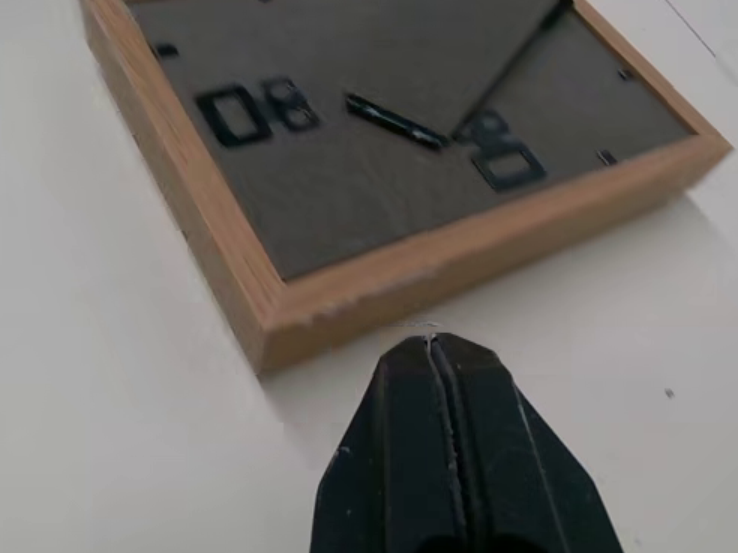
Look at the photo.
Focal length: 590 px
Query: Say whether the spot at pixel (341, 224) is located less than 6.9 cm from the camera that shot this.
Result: Nope.
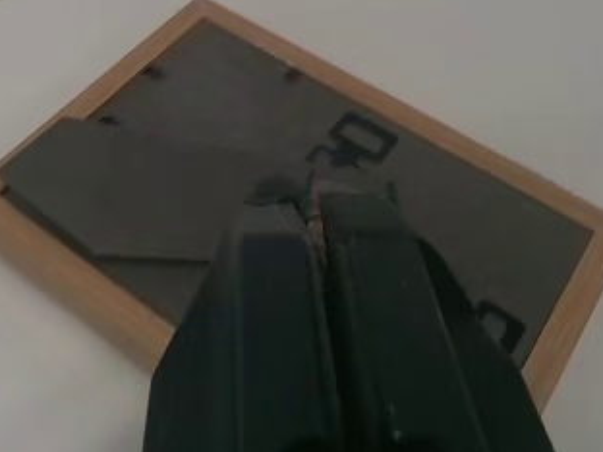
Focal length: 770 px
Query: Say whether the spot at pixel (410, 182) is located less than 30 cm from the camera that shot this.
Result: Yep.
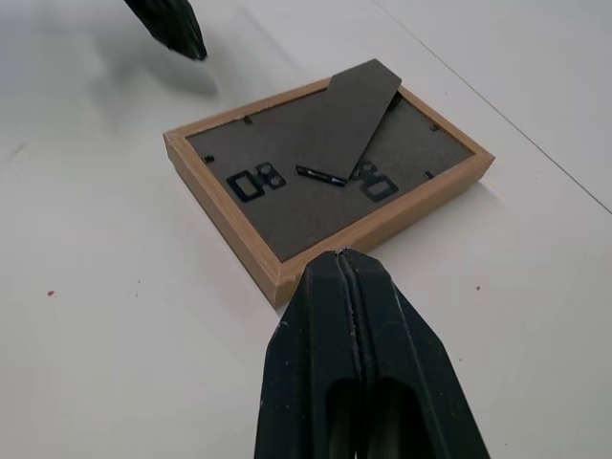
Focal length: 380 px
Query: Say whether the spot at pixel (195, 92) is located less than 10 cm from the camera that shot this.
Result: Nope.
